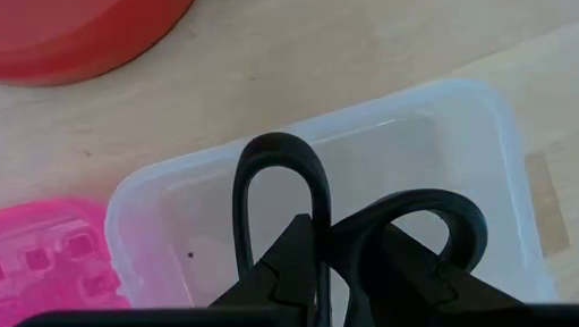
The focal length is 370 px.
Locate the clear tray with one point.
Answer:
(457, 134)

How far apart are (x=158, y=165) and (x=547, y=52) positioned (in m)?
0.152

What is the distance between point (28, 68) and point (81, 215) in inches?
2.00

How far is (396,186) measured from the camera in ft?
0.455

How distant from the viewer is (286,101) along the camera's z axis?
13.3 cm

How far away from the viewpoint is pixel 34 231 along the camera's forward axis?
0.422ft

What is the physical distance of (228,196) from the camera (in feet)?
0.444

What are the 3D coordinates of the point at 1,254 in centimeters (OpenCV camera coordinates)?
(-10.0, 3.2, 13.0)

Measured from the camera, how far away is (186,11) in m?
0.127

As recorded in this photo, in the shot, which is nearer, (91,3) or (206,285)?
(91,3)

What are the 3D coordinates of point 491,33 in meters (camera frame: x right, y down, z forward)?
(0.076, -0.049, 0.134)

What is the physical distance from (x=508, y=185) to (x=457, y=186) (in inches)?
0.83

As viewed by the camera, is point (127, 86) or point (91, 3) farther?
point (127, 86)

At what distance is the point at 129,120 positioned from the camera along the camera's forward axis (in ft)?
0.429

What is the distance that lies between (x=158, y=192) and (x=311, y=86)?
6.7 cm

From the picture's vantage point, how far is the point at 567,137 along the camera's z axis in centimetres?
14.1

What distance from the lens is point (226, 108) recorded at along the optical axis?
0.434ft
